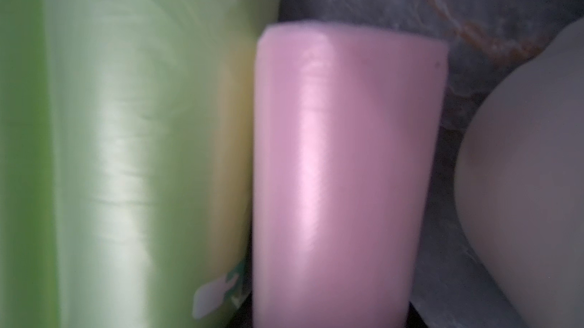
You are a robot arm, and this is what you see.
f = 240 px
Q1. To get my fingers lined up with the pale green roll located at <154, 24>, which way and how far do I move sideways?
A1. 38 millimeters left, roughly.

